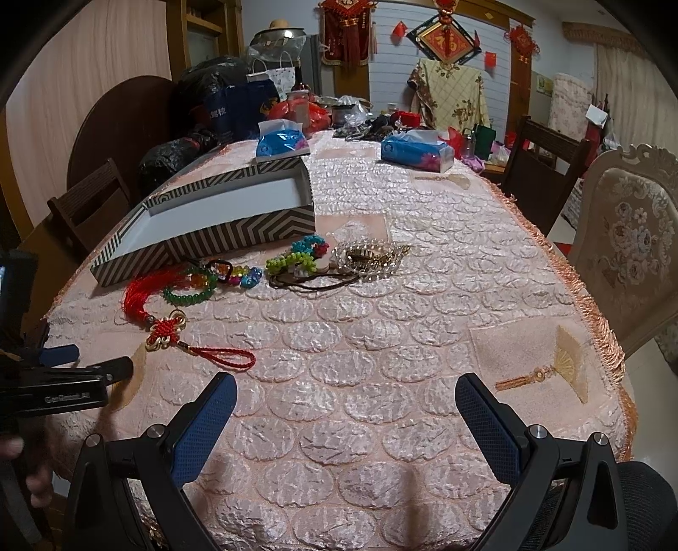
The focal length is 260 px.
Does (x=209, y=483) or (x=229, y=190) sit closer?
(x=209, y=483)

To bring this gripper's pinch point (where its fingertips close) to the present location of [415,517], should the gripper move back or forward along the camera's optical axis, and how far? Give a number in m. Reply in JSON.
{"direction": "back", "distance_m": 0.029}

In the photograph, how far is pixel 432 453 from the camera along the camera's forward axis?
0.414 feet

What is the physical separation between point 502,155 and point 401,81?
1417 millimetres

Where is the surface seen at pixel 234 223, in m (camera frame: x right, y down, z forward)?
(-0.114, -0.084, 0.256)

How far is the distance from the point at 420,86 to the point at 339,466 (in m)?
3.073

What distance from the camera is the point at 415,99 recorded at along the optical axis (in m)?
2.115

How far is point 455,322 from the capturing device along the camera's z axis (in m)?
0.194

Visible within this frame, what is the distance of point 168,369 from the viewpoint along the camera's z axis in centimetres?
17.4

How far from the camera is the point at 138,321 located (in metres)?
0.214

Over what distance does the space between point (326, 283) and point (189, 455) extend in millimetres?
187

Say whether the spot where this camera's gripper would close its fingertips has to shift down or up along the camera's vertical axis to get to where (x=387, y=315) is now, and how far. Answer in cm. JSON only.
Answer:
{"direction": "up", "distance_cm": 2.5}

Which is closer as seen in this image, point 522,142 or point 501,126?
point 522,142

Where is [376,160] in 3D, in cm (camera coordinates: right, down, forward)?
(7.6, -30.0, 49.9)

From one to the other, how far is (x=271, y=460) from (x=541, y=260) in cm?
33.9

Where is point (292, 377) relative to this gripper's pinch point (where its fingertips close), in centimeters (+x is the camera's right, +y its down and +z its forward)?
(-3.4, 1.5, 4.0)

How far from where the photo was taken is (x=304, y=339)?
0.191 meters

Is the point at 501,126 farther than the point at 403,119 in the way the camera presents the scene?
Yes

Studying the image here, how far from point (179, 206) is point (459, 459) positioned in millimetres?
554

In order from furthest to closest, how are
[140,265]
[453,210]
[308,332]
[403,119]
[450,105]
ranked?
1. [450,105]
2. [403,119]
3. [453,210]
4. [140,265]
5. [308,332]

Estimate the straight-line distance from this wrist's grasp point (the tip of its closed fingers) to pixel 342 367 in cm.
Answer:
4.6

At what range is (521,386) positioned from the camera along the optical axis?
14.8cm

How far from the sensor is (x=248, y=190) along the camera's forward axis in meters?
0.412

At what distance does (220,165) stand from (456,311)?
0.698m

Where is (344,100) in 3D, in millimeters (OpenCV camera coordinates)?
(13, -840, 858)

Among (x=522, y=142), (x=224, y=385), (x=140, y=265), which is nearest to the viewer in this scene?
(x=224, y=385)

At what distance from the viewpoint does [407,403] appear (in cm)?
15.2
